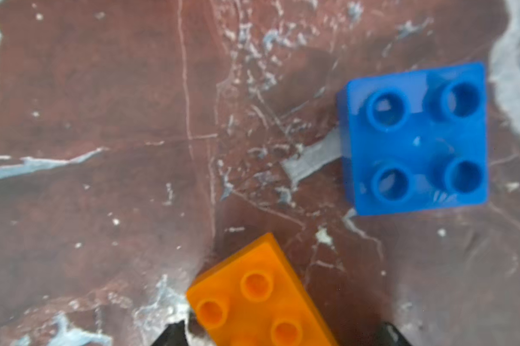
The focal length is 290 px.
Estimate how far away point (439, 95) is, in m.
0.07
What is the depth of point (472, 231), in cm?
9.8
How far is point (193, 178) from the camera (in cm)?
10.2
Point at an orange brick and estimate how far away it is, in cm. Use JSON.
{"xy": [248, 299], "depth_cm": 8.8}
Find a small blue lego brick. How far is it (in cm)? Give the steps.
Position in the image: (412, 117)
Edge pixels: (408, 72), (423, 209)
Size in pixels = sqrt((423 - 408)^2 + (209 - 72)^2) = 138 px
Physical size ≈ 3.5 cm
Depth = focal length * physical size / size in pixels = 290 * 3.5 / 138 = 7.4 cm
